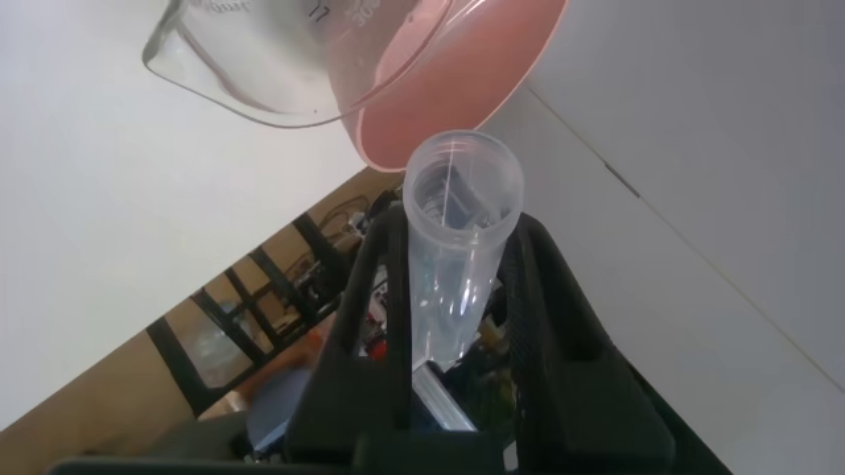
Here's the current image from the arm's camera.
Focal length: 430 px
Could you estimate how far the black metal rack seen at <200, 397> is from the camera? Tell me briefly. 79.1 centimetres.
